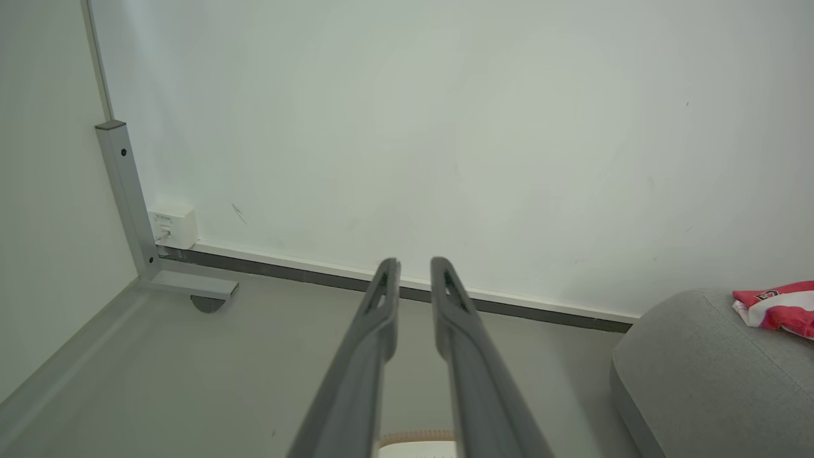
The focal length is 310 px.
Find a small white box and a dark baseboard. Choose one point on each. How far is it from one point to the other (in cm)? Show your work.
Small white box: pixel (173, 224), depth: about 67.7 cm
Dark baseboard: pixel (207, 259), depth: about 75.8 cm
Gap in the image plane: about 8.6 cm
Depth gap = 75.8 - 67.7 = 8.1 cm
Straight-line distance = sqrt(gap in the image plane^2 + depth gap^2) = sqrt(8.6^2 + 8.1^2) = 11.8 cm
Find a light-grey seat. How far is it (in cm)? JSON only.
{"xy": [713, 376], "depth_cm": 43.9}
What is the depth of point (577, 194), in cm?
67.5
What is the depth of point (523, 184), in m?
0.665
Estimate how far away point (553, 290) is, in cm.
81.7
